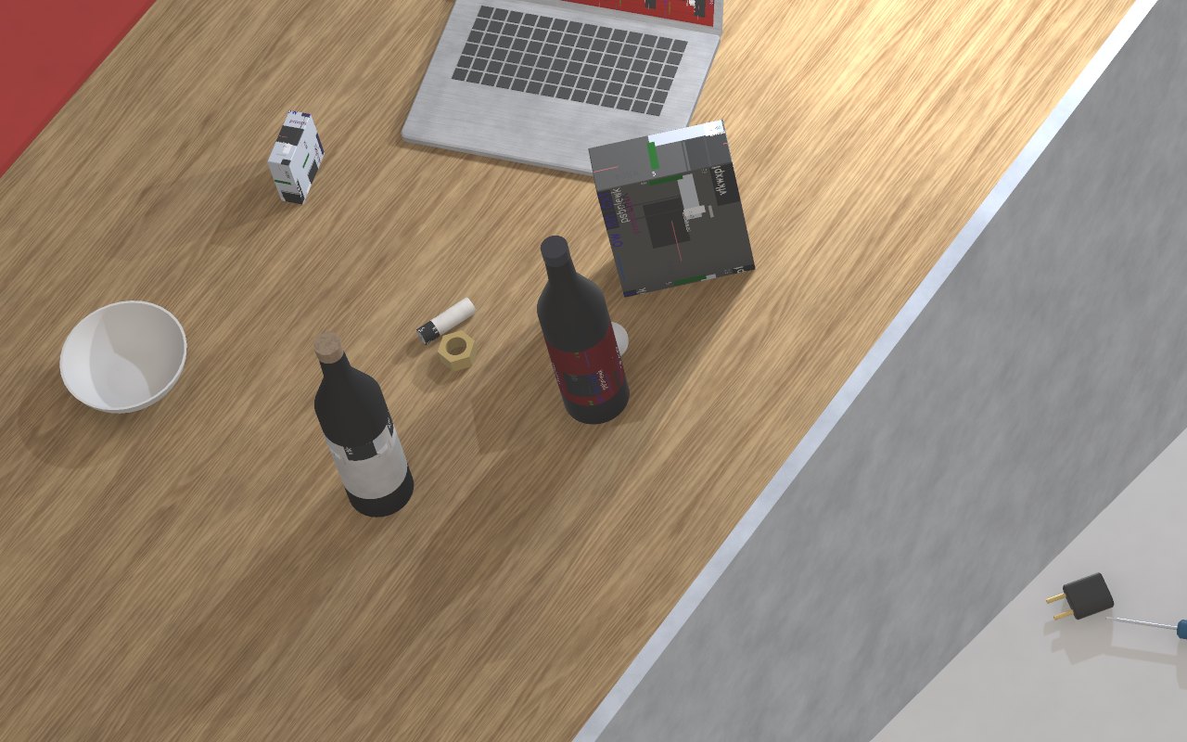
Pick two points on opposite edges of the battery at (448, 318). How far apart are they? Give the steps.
Actual size ≈ 7.2 cm
Endpoints: (419, 338), (471, 304)
Size in the image = √((471 − 419)² + (338 − 304)²) = 62 px
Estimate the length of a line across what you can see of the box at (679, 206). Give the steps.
Actual size ≈ 15.3 cm
Endpoints: (605, 223), (738, 194)
Size in the image = √((738 − 605)² + (223 − 194)²) = 136 px
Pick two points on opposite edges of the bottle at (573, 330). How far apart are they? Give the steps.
Actual size ≈ 7.4 cm
Endpoints: (544, 339), (609, 320)
Size in the image = √((609 − 544)² + (339 − 320)²) = 68 px
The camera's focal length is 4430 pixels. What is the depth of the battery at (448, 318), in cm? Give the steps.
Distance = focal length × actual size ÷ size in the image = 4430 × 7.2 ÷ 62 = 514.5 cm
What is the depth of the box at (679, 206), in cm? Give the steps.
Distance = focal length × actual size ÷ size in the image = 4430 × 15.3 ÷ 136 = 498.4 cm
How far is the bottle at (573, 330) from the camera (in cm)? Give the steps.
Distance = focal length × actual size ÷ size in the image = 4430 × 7.4 ÷ 68 = 482.1 cm
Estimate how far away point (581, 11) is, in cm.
531.3
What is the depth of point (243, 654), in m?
4.91
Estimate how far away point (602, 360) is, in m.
4.91
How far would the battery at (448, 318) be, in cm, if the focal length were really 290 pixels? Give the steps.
Distance = focal length × actual size ÷ size in the image = 290 × 7.2 ÷ 62 = 33.7 cm
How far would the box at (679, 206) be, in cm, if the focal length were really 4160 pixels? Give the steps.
Distance = focal length × actual size ÷ size in the image = 4160 × 15.3 ÷ 136 = 468.0 cm
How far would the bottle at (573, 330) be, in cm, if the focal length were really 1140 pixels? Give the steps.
Distance = focal length × actual size ÷ size in the image = 1140 × 7.4 ÷ 68 = 124.1 cm
